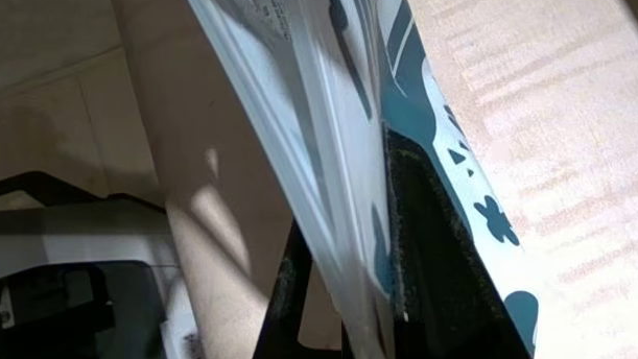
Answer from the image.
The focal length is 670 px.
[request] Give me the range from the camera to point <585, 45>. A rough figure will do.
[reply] ~0.28 m
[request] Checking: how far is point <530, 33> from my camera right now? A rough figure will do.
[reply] ~0.28 m
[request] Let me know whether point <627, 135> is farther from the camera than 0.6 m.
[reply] No
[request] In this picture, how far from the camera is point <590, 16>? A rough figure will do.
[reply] ~0.28 m
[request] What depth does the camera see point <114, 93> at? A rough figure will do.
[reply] ~1.16 m
